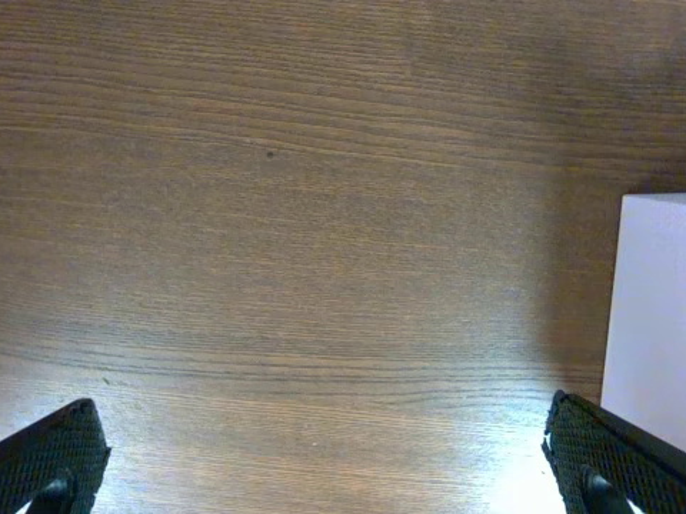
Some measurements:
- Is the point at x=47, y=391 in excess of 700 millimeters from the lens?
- No.
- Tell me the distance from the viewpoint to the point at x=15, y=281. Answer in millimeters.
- ~312 millimeters.
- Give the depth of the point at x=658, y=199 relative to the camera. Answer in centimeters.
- ~27.6 centimeters.
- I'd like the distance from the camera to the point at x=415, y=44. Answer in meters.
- ~0.281 meters.
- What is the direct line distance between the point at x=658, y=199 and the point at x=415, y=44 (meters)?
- ~0.171 meters.
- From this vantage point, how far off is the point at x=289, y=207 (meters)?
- ~0.302 meters.
